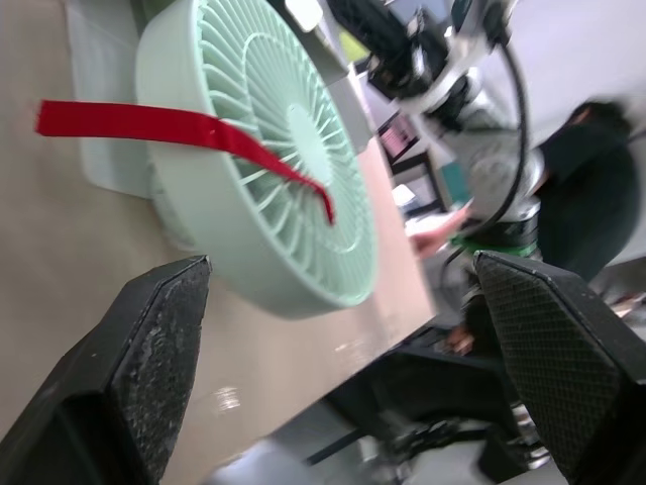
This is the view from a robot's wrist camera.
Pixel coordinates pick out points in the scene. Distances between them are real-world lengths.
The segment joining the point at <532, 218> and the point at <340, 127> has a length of 23 centimetres.
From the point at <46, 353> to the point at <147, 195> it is 8 centimetres.
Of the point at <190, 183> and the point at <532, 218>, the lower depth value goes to the point at <190, 183>.
